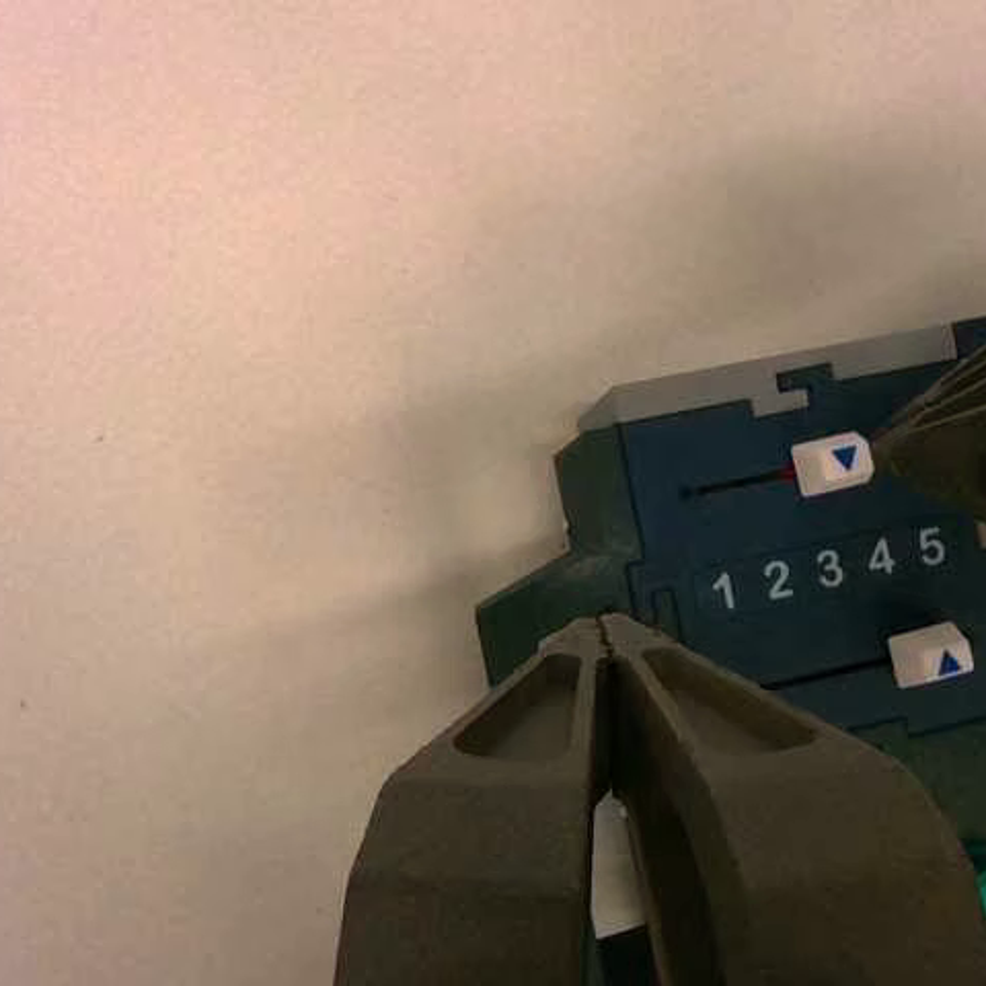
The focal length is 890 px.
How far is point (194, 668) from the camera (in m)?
0.31
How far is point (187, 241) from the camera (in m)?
0.32
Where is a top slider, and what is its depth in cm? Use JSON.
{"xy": [830, 465], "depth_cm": 23.0}
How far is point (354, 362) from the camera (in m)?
0.32
